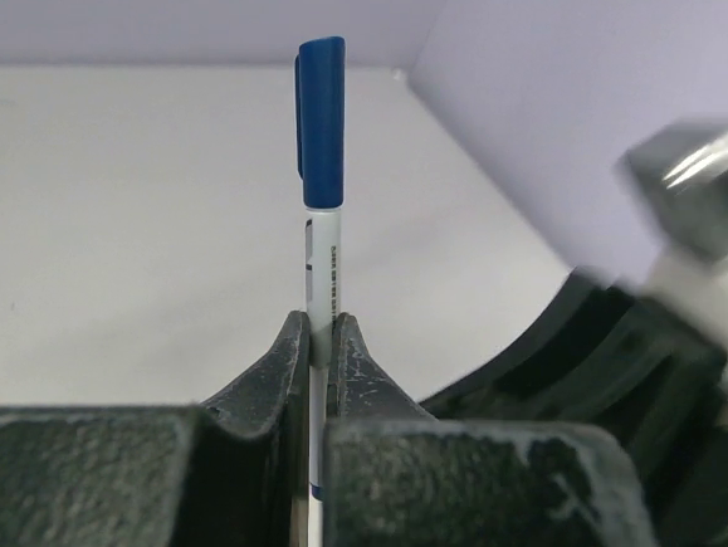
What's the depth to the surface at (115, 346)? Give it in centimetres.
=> approximately 38.6 centimetres
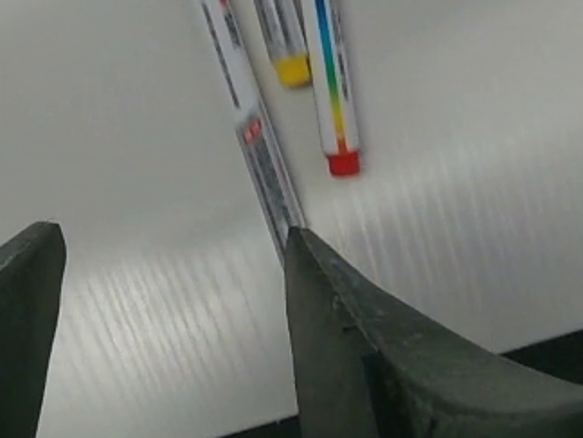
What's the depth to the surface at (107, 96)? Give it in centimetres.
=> approximately 19.7 centimetres
